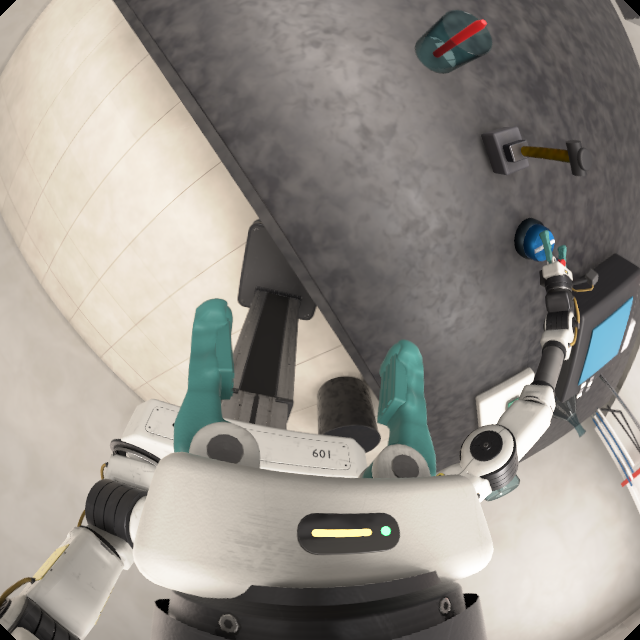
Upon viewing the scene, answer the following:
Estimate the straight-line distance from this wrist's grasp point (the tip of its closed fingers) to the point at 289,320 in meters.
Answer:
1.002

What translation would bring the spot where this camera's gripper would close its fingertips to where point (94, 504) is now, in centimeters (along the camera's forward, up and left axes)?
(8.9, -25.1, 31.4)

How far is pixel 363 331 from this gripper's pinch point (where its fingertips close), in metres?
0.514

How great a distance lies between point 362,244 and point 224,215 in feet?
3.512

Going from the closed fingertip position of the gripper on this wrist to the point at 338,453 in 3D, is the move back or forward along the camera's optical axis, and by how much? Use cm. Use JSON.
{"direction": "forward", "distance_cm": 25.5}

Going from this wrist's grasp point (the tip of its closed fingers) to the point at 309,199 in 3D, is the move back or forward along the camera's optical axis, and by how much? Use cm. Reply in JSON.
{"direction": "forward", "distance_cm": 33.7}

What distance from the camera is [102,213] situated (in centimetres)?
119.5

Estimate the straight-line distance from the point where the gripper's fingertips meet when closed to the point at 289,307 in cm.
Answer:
109.3

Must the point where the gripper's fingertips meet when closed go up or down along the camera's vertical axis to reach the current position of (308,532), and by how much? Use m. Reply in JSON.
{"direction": "down", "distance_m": 0.026}

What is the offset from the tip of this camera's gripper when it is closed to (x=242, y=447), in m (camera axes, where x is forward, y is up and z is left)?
(-0.063, -0.023, 0.015)

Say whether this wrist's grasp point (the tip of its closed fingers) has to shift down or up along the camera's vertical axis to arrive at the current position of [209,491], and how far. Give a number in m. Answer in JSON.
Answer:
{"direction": "down", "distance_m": 0.020}

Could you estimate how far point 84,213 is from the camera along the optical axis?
46.06 inches

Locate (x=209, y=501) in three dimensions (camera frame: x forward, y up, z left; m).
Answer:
(0.034, -0.030, 0.018)

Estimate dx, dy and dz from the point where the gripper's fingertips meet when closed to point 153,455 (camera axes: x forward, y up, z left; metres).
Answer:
(0.191, -0.198, 0.250)

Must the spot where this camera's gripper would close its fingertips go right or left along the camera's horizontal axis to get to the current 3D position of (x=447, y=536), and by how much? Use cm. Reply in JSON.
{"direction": "right", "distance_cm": 2.9}

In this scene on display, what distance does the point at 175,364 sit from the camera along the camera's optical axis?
186.1 cm

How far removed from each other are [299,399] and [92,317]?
73.41 inches

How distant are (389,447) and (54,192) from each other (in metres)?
2.319

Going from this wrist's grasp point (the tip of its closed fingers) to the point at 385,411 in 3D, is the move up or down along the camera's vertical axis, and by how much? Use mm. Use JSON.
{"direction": "down", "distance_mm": 26}

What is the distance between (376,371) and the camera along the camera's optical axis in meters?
0.698
